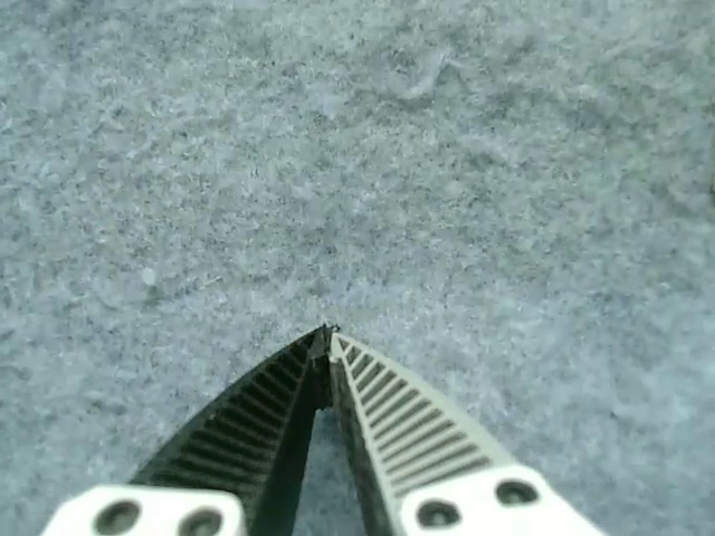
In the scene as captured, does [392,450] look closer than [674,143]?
Yes

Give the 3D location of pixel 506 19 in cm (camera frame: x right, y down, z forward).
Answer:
(3.9, -6.5, 13.2)

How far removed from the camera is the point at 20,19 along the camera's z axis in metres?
0.15

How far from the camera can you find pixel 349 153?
0.14m

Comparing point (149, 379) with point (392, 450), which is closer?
point (392, 450)

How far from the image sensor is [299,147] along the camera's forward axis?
13.7 centimetres

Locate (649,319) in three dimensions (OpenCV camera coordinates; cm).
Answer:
(7.2, 1.3, 12.5)

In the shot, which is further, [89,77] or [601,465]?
[89,77]

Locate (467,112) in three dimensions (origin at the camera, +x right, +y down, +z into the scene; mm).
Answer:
(29, -41, 132)

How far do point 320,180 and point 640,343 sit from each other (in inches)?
3.57

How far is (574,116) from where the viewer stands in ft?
0.42

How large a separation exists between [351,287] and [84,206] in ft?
0.26

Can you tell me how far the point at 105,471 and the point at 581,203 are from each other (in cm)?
14.3

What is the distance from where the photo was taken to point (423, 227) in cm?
13.2

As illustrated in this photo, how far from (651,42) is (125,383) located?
0.538ft

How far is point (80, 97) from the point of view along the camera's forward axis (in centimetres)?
14.5

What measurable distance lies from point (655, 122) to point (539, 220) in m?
0.04

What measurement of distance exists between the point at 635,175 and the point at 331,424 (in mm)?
98

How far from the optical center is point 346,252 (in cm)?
13.4

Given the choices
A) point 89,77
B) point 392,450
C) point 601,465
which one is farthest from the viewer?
point 89,77

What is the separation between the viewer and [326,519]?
0.12 m

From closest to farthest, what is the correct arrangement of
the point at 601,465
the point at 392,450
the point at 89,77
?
1. the point at 392,450
2. the point at 601,465
3. the point at 89,77

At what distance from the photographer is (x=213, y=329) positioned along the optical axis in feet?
0.45
